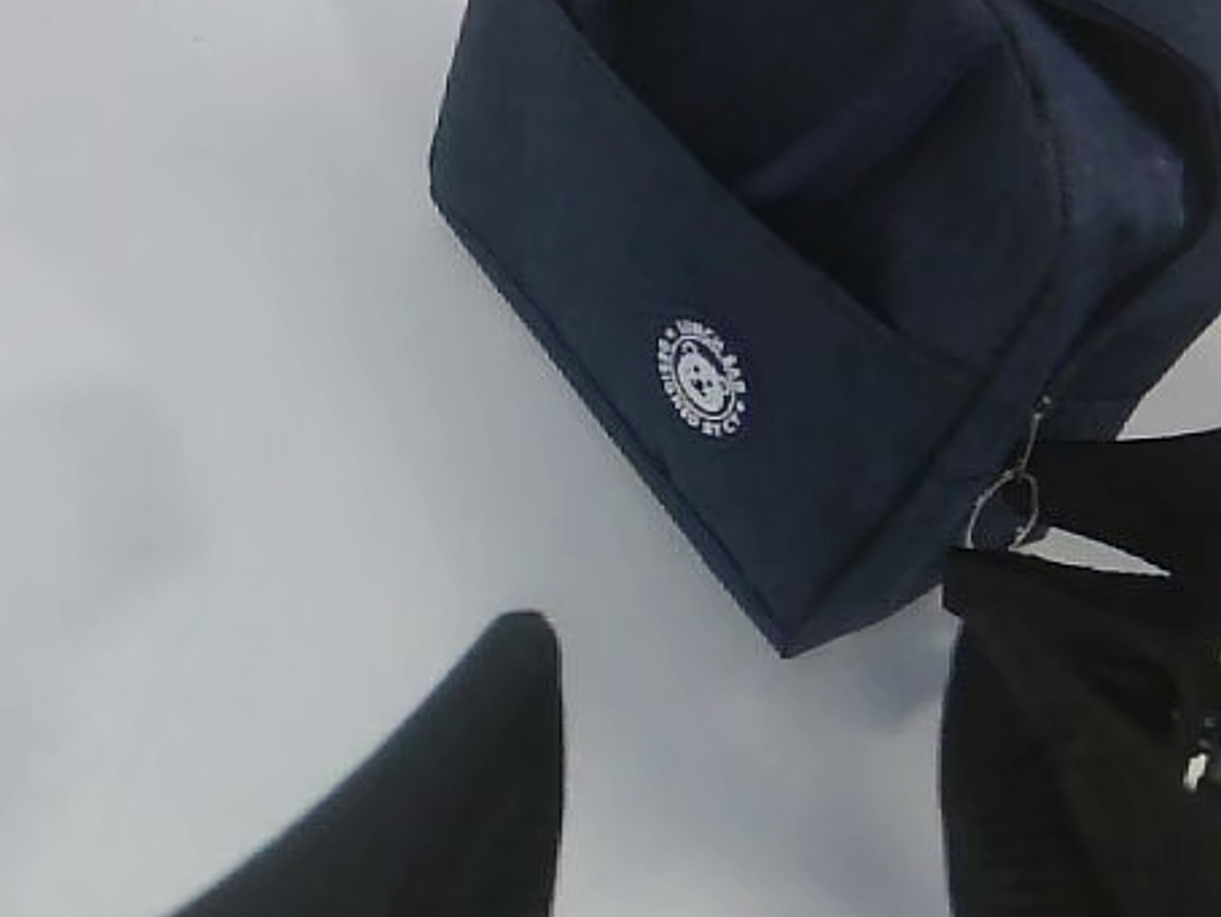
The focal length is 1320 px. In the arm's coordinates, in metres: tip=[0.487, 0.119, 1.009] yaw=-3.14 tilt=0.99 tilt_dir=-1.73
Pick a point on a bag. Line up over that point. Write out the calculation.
Bag: pixel (810, 297)
Spot straight below the gripper: below the picture
Offset right in the picture ~ 0.047 m
Offset up in the picture ~ 0.152 m
Picture right, in the arm's axes = (cos(yaw), sin(yaw)) = (cos(-3.14), sin(-3.14)) = (-1.000, -0.002)
Picture up, in the arm's axes = (-sin(yaw), cos(yaw)) = (0.002, -1.000)
Move = offset right * picture right + offset up * picture up = 0.047 * (-1.000, -0.002) + 0.152 * (0.002, -1.000) = (-0.047, -0.152) m
Target = tip + move = (0.487, 0.119) + (-0.047, -0.152) = (0.440, -0.033) m
Length of the move = sqrt((-0.047)**2 + (-0.152)**2) = 0.159 m
Lined up before the move (within 0.02 m)? 0.159 >= 0.02, so no
